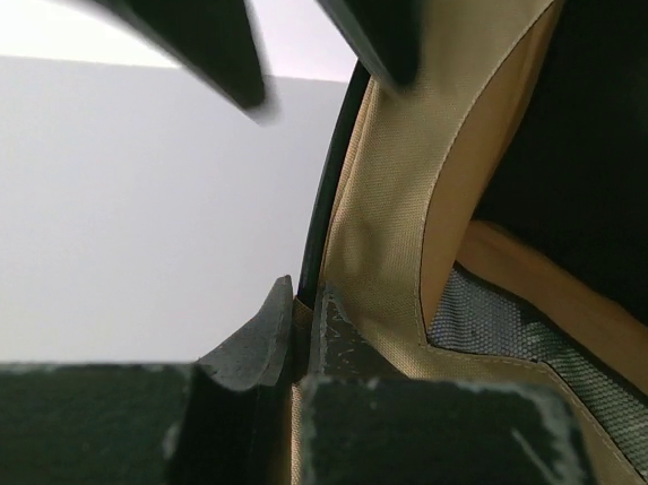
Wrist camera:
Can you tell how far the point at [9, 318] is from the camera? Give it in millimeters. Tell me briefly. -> The camera is separated from the point at [9, 318] by 524 millimeters.
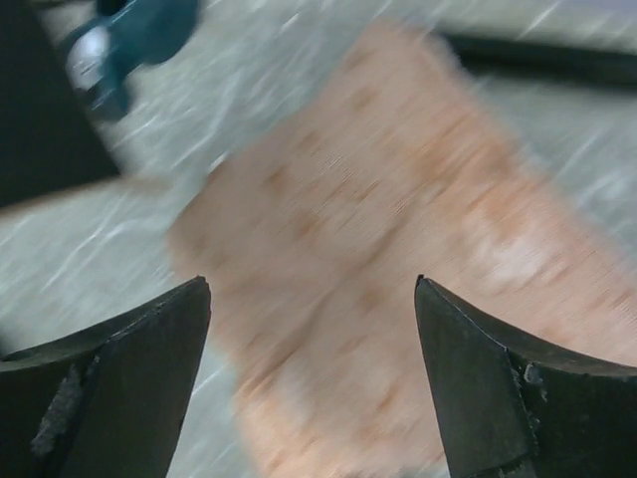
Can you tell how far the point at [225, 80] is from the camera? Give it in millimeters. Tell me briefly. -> The camera is separated from the point at [225, 80] by 511 millimeters.
